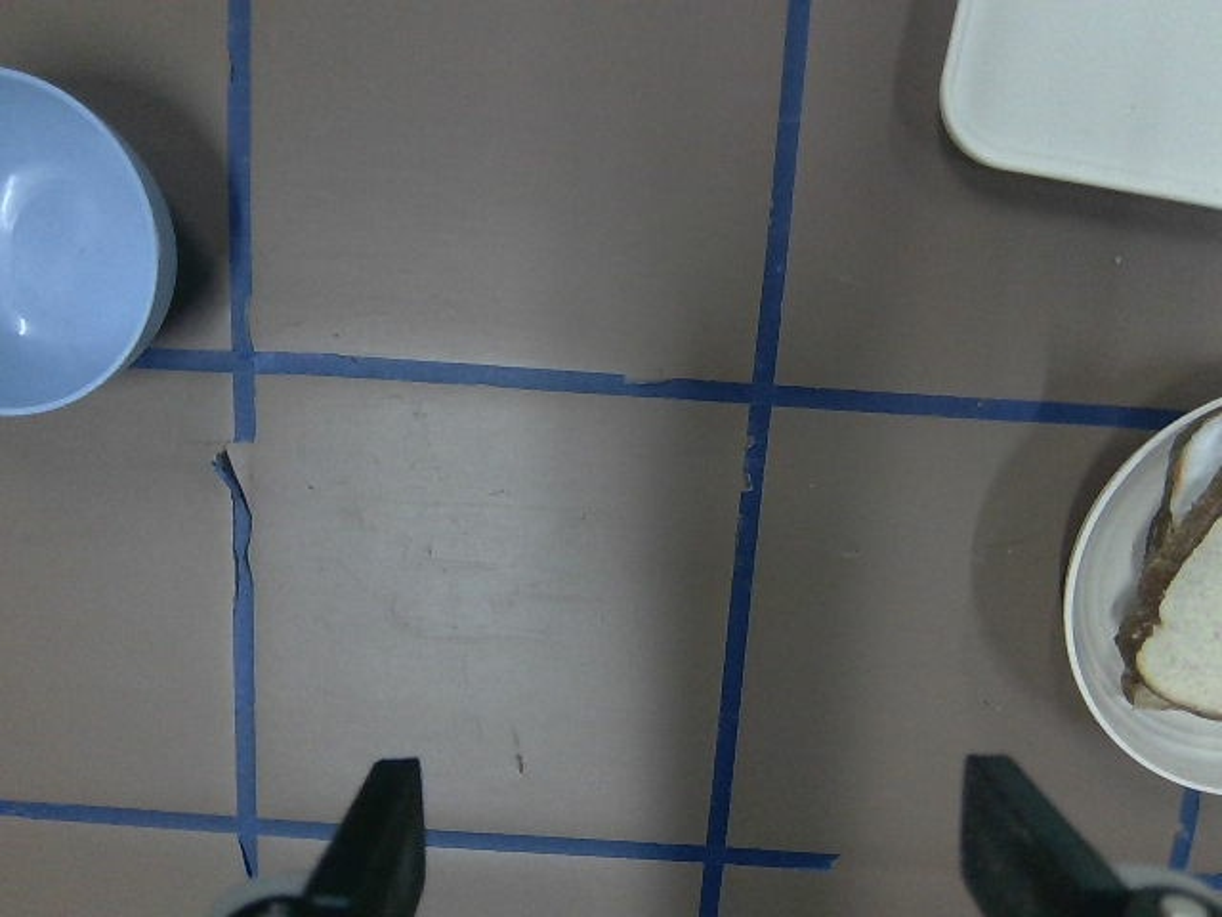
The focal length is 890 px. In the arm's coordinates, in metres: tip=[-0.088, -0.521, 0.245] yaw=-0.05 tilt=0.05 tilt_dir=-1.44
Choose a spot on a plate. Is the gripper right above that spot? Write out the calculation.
Plate: pixel (1177, 744)
Where the gripper would land: (640, 492)
Offset right in the image ~ 0.261 m
Offset up in the image ~ -0.129 m
Image right, in the arm's axes = (cos(yaw), sin(yaw)) = (cos(-0.05), sin(-0.05)) = (0.999, -0.050)
Image up, in the arm's axes = (-sin(yaw), cos(yaw)) = (0.050, 0.999)
Move = offset right * image right + offset up * image up = 0.261 * (0.999, -0.050) + (-0.129) * (0.050, 0.999) = (0.254, -0.142) m
Target = tip + move = (-0.088, -0.521) + (0.254, -0.142) = (0.166, -0.663) m
Distance to move = sqrt(0.254**2 + (-0.142)**2) = 0.291 m
Lined up (within 0.02 m)? 0.291 >= 0.02, so no
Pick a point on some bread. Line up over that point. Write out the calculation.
Bread: pixel (1169, 640)
Where the gripper would land: (640, 492)
Offset right in the image ~ 0.235 m
Offset up in the image ~ -0.065 m
Image right, in the arm's axes = (cos(yaw), sin(yaw)) = (cos(-0.05), sin(-0.05)) = (0.999, -0.050)
Image up, in the arm's axes = (-sin(yaw), cos(yaw)) = (0.050, 0.999)
Move = offset right * image right + offset up * image up = 0.235 * (0.999, -0.050) + (-0.065) * (0.050, 0.999) = (0.232, -0.077) m
Target = tip + move = (-0.088, -0.521) + (0.232, -0.077) = (0.144, -0.598) m
Distance to move = sqrt(0.232**2 + (-0.077)**2) = 0.244 m
Lined up to begin with (within 0.02 m)? 0.244 >= 0.02, so no
